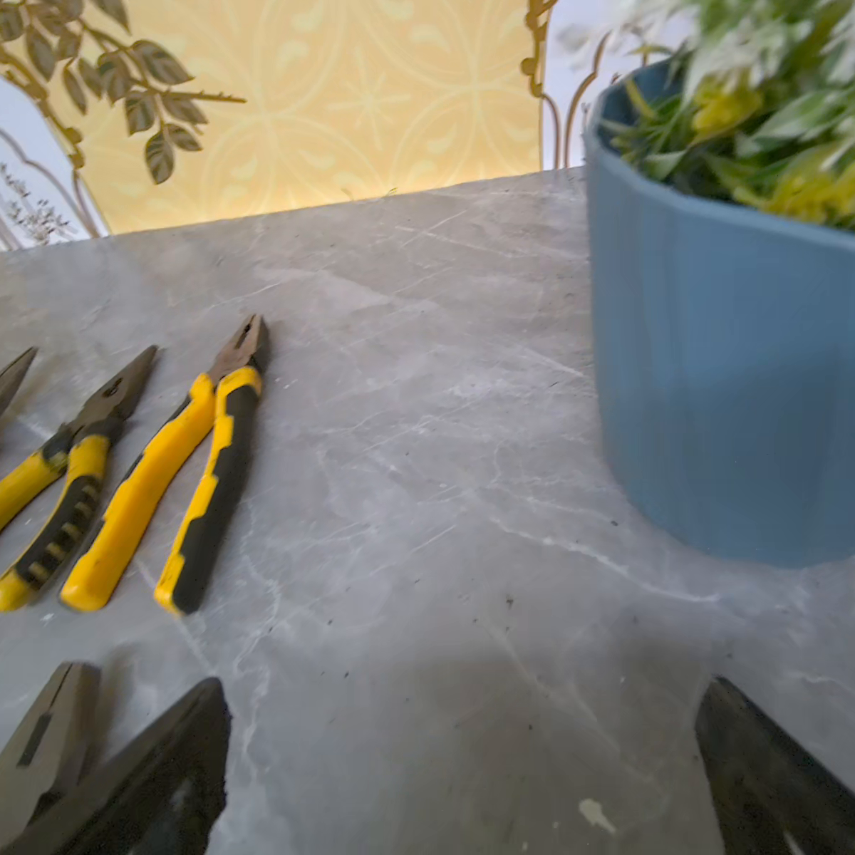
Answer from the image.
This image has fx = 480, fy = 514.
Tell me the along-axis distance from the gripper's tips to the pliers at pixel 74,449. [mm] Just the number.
147
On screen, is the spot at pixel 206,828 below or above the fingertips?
below
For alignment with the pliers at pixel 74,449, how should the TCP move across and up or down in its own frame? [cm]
left by 19, down by 3
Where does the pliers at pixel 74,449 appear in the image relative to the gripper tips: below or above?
above
